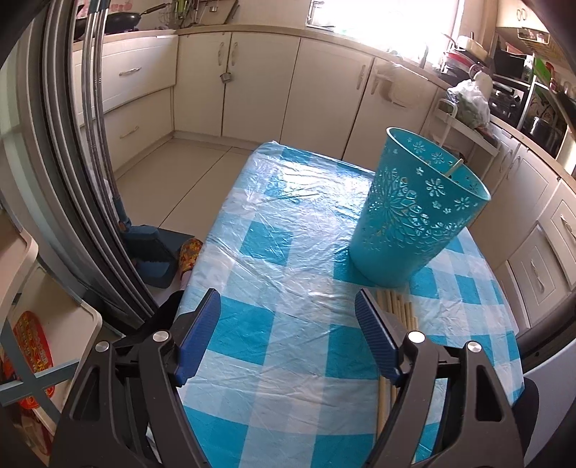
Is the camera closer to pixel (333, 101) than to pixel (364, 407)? No
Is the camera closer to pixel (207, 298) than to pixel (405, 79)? Yes
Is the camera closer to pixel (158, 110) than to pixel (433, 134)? No
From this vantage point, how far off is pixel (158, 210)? 851 mm
